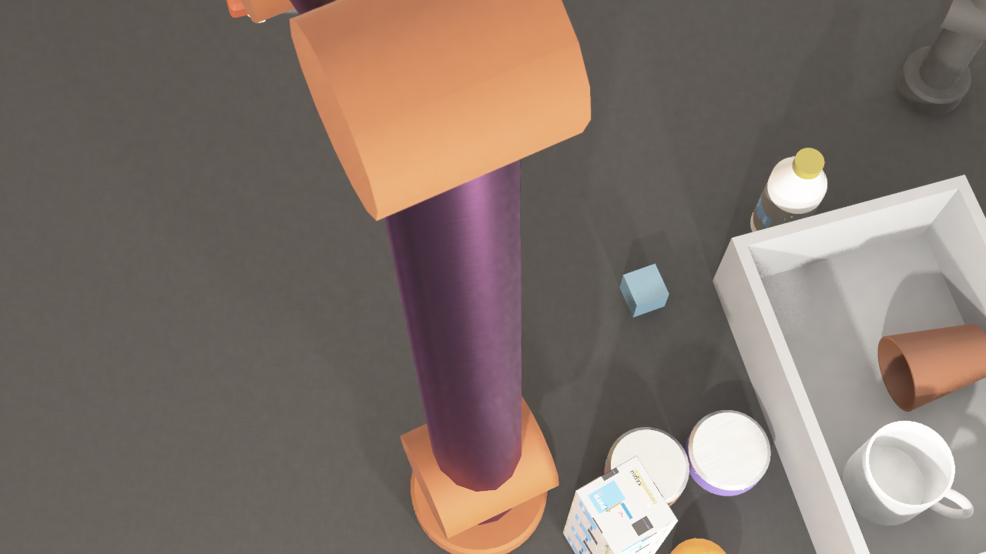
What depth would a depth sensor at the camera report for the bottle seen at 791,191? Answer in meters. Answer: About 1.35m.
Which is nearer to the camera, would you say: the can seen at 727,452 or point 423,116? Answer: Point 423,116.
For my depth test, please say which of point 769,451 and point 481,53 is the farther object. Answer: Point 769,451.
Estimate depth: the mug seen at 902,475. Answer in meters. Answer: About 1.36m.
